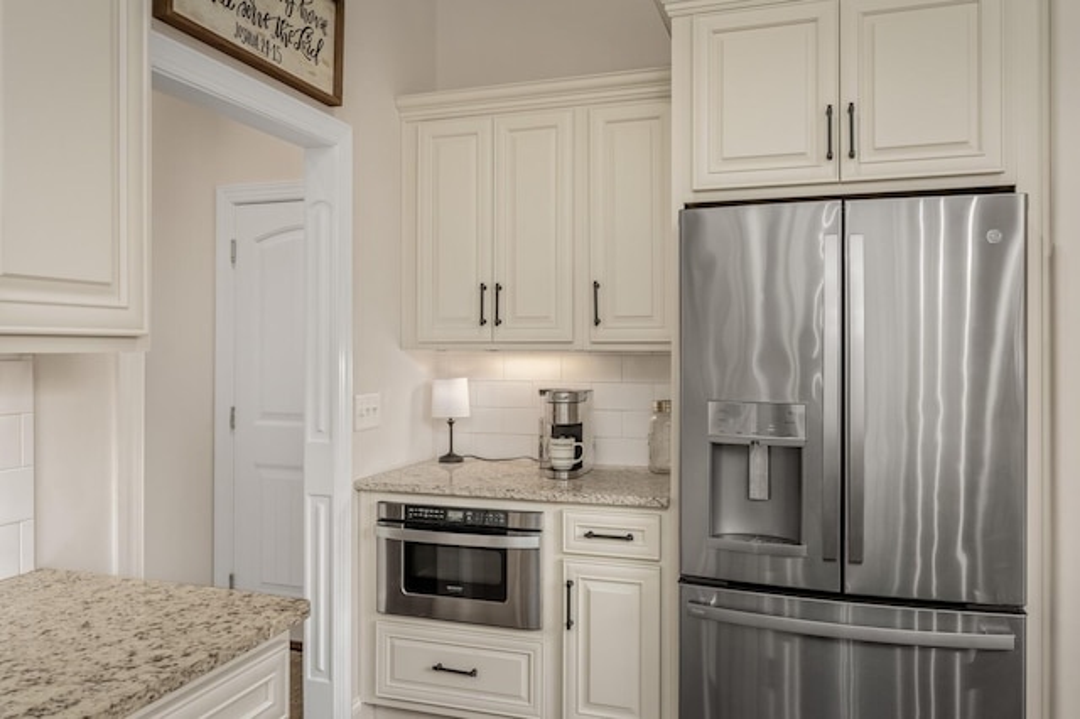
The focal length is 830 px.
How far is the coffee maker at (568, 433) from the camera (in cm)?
306.1
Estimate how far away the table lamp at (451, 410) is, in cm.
326.4
